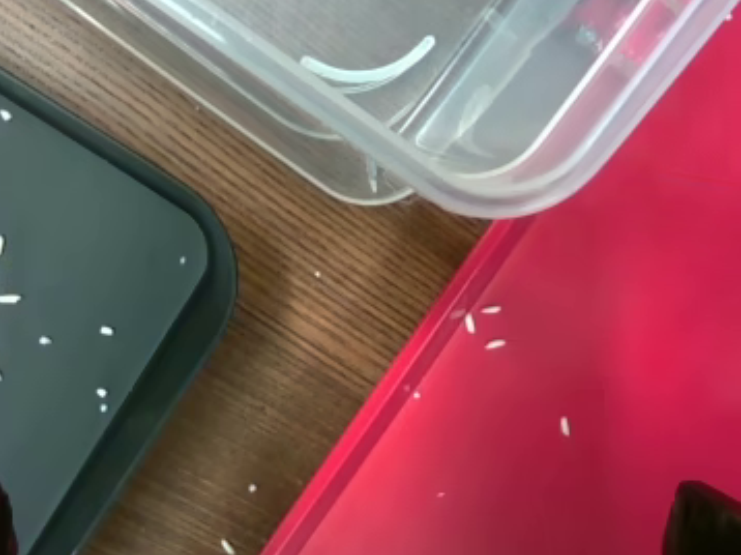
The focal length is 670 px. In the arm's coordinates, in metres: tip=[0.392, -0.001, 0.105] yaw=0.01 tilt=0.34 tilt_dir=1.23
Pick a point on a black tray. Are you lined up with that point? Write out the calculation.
Black tray: at (116, 259)
Spot straight below the gripper: (298, 335)
Error right in the image ≈ -0.053 m
Error up in the image ≈ 0.025 m
Image right, in the arm's axes = (cos(yaw), sin(yaw)) = (cos(0.01), sin(0.01)) = (1.000, 0.010)
Image up, in the arm's axes = (-sin(yaw), cos(yaw)) = (-0.010, 1.000)
Move = error right × image right + error up × image up = -0.053 × (1.000, 0.010) + 0.025 × (-0.010, 1.000) = (-0.053, 0.024) m
New position = tip + move = (0.392, -0.001) + (-0.053, 0.024) = (0.339, 0.023) m
Distance to move = √((-0.053)² + 0.024²) = 0.058 m
Lined up (within 0.02 m)? 0.058 ≥ 0.02, so no
